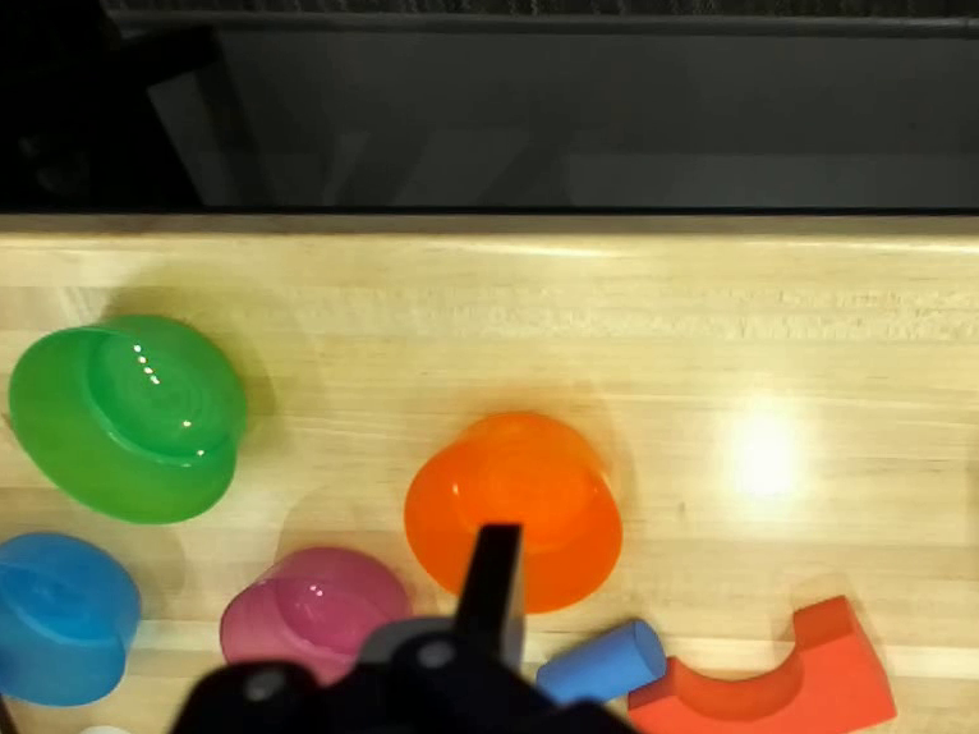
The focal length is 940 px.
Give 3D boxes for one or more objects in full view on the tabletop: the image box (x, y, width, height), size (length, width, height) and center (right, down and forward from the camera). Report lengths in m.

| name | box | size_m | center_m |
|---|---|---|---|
| green bowl | [9, 316, 238, 207] | [0.115, 0.110, 0.036] | [-0.186, 0.032, 0.543] |

